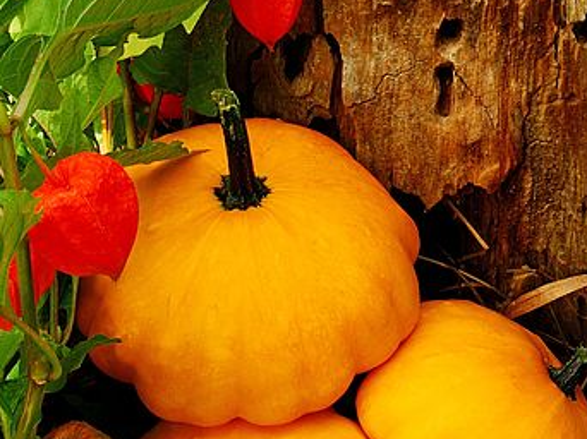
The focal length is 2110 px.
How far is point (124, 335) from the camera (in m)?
1.057
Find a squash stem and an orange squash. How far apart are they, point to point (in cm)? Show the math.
Squash stem: pixel (237, 156), depth ≈ 105.9 cm
Orange squash: pixel (256, 278), depth ≈ 105.1 cm
Gap in the image plane ≈ 6.1 cm
Depth gap = 105.9 - 105.1 = 0.8 cm
Total distance = √(gap in the image plane² + depth gap²) = √(6.1² + 0.8²) = 6.2 cm
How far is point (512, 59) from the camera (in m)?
1.156
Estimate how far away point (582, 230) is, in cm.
118.9
